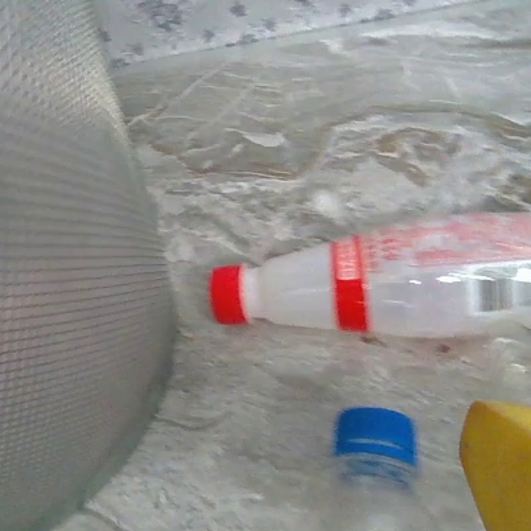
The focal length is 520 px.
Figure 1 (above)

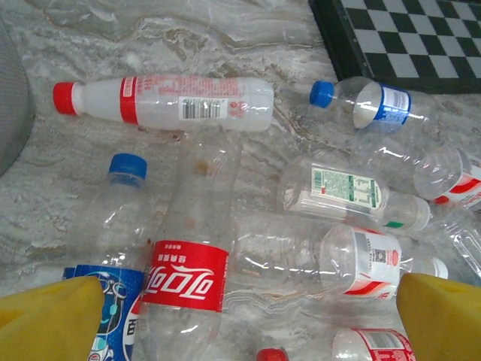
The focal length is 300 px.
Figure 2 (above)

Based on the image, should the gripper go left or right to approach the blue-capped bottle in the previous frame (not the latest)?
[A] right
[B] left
A

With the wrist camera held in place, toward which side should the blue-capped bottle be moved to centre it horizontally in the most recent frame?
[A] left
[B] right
B

